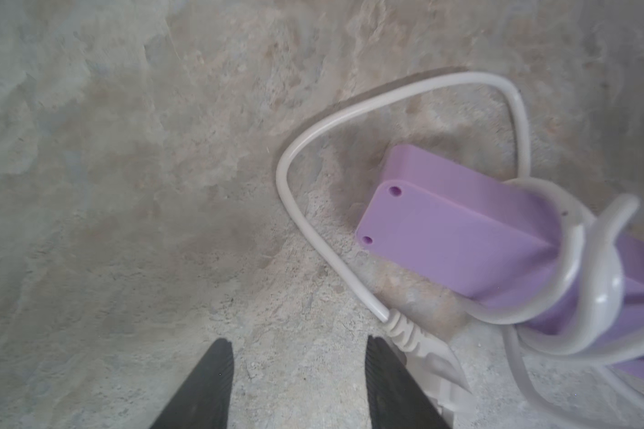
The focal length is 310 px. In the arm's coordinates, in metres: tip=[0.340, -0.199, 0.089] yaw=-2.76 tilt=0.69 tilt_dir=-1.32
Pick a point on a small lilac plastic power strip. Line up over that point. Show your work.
Small lilac plastic power strip: pixel (463, 228)
Going straight down, the gripper lands at: (287, 302)
Gap right in the image ≈ 0.076 m
Gap up in the image ≈ 0.036 m
Image right, in the arm's axes = (cos(yaw), sin(yaw)) = (cos(-2.76), sin(-2.76)) = (-0.928, -0.372)
Image up, in the arm's axes = (-sin(yaw), cos(yaw)) = (0.372, -0.928)
Move = gap right · image right + gap up · image up = 0.076 · (-0.928, -0.372) + 0.036 · (0.372, -0.928) = (-0.057, -0.062) m
Goal = tip + move = (0.340, -0.199) + (-0.057, -0.062) = (0.283, -0.261) m
Length of the move = √((-0.057)² + (-0.062)²) = 0.084 m
Lined up to begin with (within 0.02 m)? 0.084 ≥ 0.02, so no
